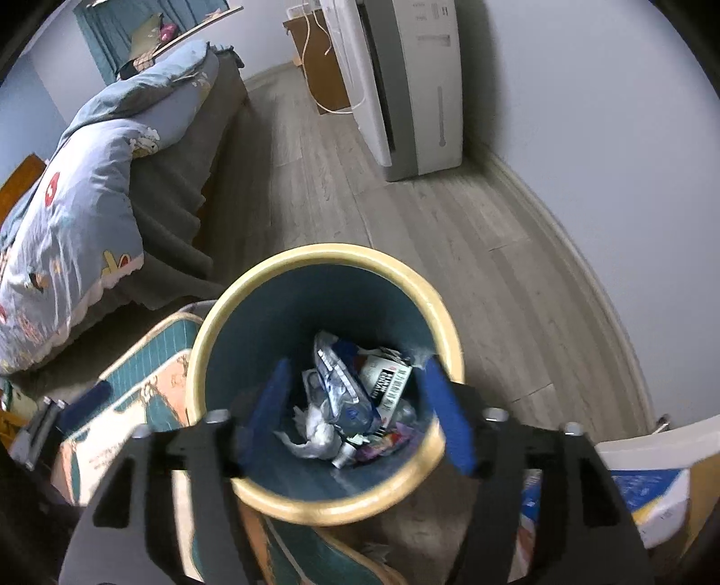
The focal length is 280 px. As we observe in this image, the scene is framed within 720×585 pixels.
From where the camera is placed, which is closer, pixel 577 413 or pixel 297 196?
pixel 577 413

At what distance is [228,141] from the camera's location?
1.137 m

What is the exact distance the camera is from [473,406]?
0.081m

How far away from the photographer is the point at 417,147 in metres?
0.625

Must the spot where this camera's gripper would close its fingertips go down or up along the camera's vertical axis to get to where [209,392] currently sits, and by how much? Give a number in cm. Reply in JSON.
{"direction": "down", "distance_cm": 6.4}

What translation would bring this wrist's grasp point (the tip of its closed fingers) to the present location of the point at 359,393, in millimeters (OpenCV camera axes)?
(3, 94, 220)

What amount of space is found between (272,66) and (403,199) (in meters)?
2.513

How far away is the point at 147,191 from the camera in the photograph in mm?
428

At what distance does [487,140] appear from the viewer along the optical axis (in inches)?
23.06

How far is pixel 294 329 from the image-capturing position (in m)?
0.360

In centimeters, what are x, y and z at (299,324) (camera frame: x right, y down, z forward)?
(-7.5, 3.8, 35.7)

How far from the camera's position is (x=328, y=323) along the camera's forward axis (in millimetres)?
378

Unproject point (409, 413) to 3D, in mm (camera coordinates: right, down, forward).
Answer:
(76, 170, 365)

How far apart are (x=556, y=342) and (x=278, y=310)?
1.590 feet

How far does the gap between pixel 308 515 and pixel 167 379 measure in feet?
0.789

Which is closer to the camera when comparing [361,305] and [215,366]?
[215,366]

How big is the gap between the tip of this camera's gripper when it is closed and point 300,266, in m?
0.183

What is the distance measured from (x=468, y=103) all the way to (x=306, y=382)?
781 millimetres

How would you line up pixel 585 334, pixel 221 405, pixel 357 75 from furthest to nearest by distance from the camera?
pixel 357 75 > pixel 585 334 > pixel 221 405

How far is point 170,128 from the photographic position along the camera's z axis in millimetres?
479

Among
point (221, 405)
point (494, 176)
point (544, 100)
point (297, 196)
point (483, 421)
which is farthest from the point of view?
point (297, 196)

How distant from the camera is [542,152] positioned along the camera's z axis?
1.342 feet

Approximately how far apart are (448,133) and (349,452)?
2.385 feet

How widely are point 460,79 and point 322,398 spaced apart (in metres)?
0.720

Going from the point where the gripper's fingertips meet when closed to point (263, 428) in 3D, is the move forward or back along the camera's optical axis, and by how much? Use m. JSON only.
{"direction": "back", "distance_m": 0.049}

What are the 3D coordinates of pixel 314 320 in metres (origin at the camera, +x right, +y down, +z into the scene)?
(-0.056, 0.033, 0.363)

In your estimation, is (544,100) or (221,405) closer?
(221,405)
